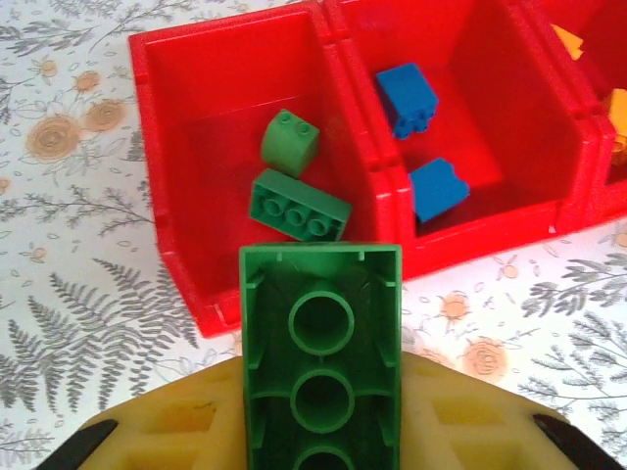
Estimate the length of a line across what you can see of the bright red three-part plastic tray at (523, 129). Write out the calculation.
Real size ≈ 25.3 cm
Opposite edges: (151, 189), (599, 101)
Size in the image = √((599 − 151)² + (189 − 101)²) = 457 px
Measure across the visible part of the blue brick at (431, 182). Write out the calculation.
Real size ≈ 3.3 cm
Opposite edges: (423, 166), (447, 209)
Size in the image = √((447 − 423)² + (209 − 166)²) = 49 px
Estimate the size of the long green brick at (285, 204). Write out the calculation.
Real size ≈ 6.5 cm
Opposite edges: (253, 190), (343, 230)
Size in the image = √((343 − 253)² + (230 − 190)²) = 98 px
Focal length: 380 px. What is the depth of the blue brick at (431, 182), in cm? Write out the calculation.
Distance = focal length × real size / size in the image = 380 × 3.3 / 49 = 25.6 cm
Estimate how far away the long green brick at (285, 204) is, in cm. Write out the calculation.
Distance = focal length × real size / size in the image = 380 × 6.5 / 98 = 25.2 cm
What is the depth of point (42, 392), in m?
0.237
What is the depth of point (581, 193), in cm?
22.5
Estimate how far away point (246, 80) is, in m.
0.269
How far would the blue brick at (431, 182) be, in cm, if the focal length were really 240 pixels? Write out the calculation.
Distance = focal length × real size / size in the image = 240 × 3.3 / 49 = 16.2 cm
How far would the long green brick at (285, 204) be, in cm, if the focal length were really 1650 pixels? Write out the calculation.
Distance = focal length × real size / size in the image = 1650 × 6.5 / 98 = 109.4 cm
